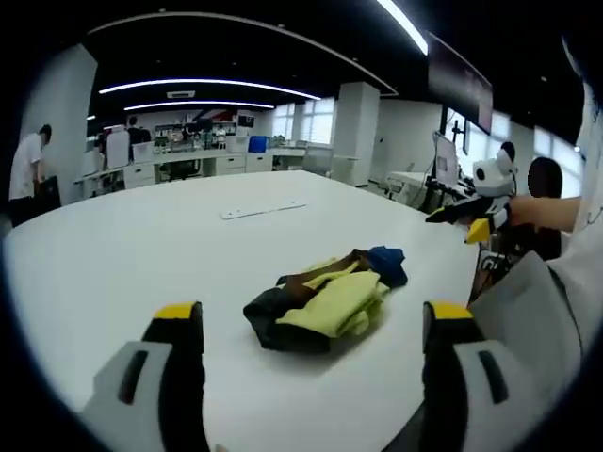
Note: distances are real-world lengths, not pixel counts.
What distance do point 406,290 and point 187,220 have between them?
1.848 feet

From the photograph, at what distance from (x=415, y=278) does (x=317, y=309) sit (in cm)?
25.0

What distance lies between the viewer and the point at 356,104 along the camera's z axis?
13.028ft

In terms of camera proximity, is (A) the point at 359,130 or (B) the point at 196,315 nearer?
(B) the point at 196,315

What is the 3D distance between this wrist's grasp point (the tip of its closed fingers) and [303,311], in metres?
0.117

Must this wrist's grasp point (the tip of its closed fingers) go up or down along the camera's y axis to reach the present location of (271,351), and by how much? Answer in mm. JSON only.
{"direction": "down", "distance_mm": 107}

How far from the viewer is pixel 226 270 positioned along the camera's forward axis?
0.329 m

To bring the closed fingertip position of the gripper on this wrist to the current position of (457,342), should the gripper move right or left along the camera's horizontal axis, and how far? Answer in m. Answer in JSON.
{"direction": "right", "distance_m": 0.064}

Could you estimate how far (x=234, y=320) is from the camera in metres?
0.234

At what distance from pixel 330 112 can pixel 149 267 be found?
6197mm

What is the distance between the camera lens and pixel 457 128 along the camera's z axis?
1.396 m

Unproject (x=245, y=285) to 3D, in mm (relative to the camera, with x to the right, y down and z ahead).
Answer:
(-107, 105, 302)

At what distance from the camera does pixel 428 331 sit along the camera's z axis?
2.98 inches

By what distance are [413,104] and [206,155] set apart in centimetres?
498.9

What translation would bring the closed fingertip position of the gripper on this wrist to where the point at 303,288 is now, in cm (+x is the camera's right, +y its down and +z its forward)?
(-0.7, 4.0, 13.3)

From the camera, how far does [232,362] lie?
17.5 cm

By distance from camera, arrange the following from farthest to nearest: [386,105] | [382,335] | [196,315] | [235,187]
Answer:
1. [386,105]
2. [235,187]
3. [382,335]
4. [196,315]

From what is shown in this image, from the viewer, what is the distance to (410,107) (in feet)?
13.611

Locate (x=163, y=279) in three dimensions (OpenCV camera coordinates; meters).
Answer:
(-0.260, 0.102, 0.269)

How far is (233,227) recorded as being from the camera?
485 millimetres

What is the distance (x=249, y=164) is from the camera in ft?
7.903

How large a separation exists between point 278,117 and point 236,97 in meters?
1.657

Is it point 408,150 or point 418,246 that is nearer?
point 418,246

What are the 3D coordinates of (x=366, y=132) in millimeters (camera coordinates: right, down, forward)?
(1333, -2119, 4260)

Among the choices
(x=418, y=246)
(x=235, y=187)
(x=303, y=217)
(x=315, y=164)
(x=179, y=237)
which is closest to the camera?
(x=179, y=237)

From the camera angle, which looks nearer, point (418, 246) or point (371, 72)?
point (418, 246)

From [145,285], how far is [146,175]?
2.080m
